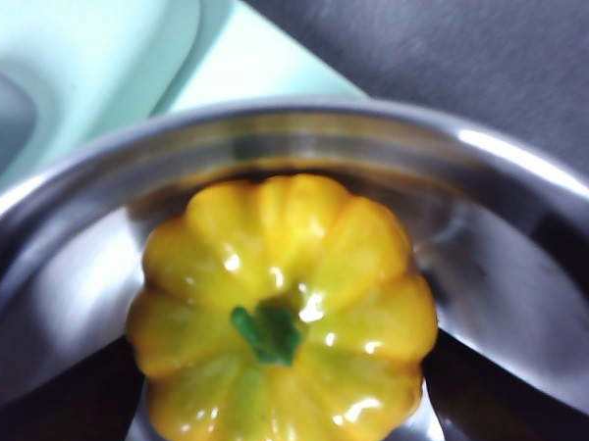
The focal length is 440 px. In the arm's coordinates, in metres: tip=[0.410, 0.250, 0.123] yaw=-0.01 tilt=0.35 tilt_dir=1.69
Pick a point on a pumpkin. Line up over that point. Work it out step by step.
Pumpkin: pixel (280, 324)
Spot straight below the gripper: (286, 339)
Offset right in the image ≈ 0.000 m
Offset up in the image ≈ 0.012 m
Image right, in the arm's axes = (cos(yaw), sin(yaw)) = (cos(-0.01), sin(-0.01)) = (1.000, -0.010)
Image up, in the arm's axes = (-sin(yaw), cos(yaw)) = (0.010, 1.000)
Move = offset right × image right + offset up × image up = 0.000 × (1.000, -0.010) + 0.012 × (0.010, 1.000) = (0.000, 0.012) m
Target = tip + move = (0.410, 0.250) + (0.000, 0.012) = (0.410, 0.262) m
Distance to move = √(0.000² + 0.012²) = 0.012 m
Lined up before moving (within 0.02 m)? 0.012 < 0.02, so yes
